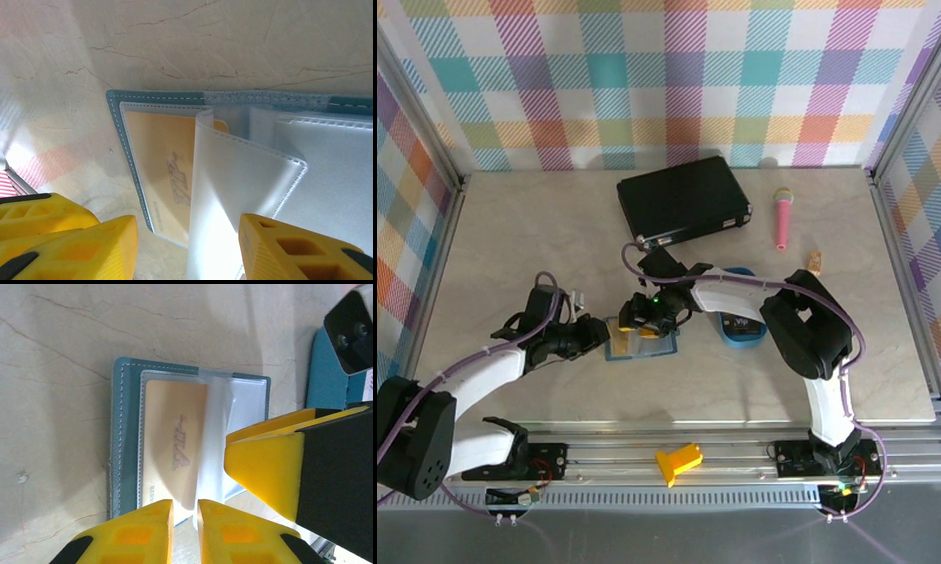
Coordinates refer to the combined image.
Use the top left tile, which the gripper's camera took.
To point my fingers straight at the frosted sleeve near (233, 187), up or down in my image?
Answer: Up in the wrist-cam view.
Identify whether the frosted sleeve near (233, 187) is left or right of the gripper in the image.
Answer: Easy: right.
